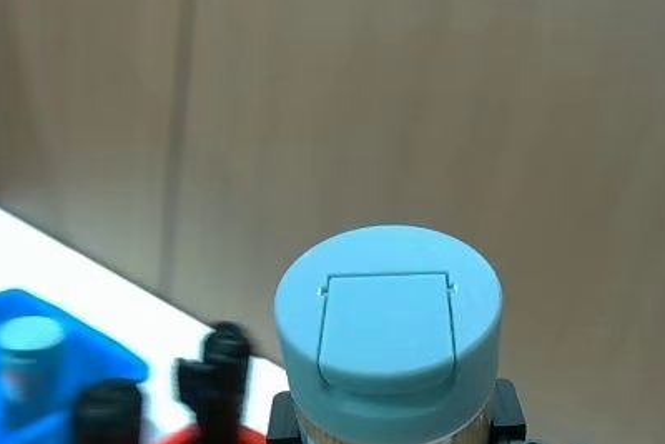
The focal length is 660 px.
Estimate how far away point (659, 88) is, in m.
0.44
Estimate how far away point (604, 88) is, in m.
0.46
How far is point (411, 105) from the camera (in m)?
0.54
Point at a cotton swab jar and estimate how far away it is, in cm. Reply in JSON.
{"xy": [388, 311], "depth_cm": 12.3}
